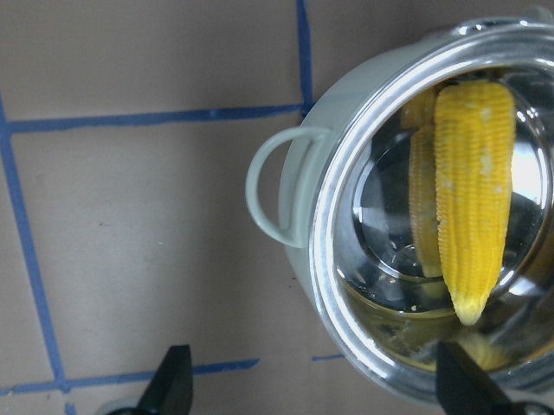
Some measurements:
viewer distance to the spot at (87, 379):
37.5 cm.
the spot at (442, 43) range from camera:
20.4 cm.
distance camera to the spot at (192, 87):
32.4 cm.
the spot at (419, 174) vs the spot at (320, 218) closest:
The spot at (320, 218).
sensor-to-spot at (515, 360) distance:
28.1 cm.
the spot at (382, 279) depth (from camera):
33.2 cm.
